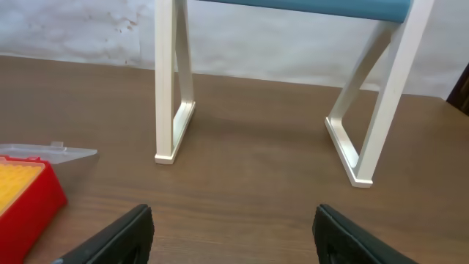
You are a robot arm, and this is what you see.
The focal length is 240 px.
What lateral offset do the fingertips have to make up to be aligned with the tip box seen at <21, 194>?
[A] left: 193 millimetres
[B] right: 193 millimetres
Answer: A
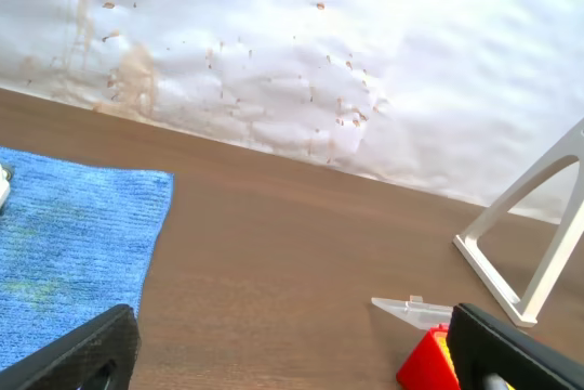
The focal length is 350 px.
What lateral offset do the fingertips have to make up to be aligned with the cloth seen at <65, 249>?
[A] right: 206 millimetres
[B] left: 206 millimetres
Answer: B
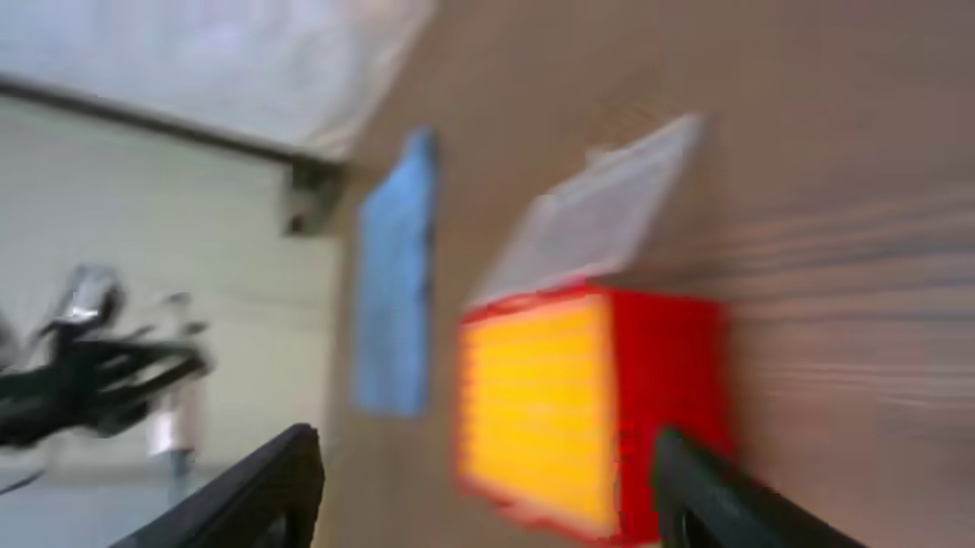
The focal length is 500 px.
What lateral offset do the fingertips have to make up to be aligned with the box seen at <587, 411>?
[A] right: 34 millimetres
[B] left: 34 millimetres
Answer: A
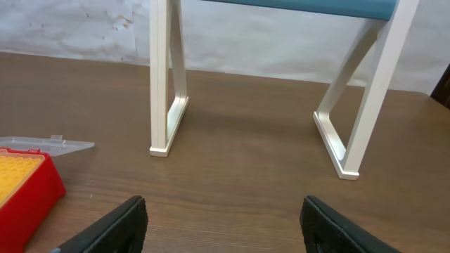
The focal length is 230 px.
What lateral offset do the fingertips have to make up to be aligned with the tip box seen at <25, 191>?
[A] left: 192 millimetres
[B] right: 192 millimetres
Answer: A
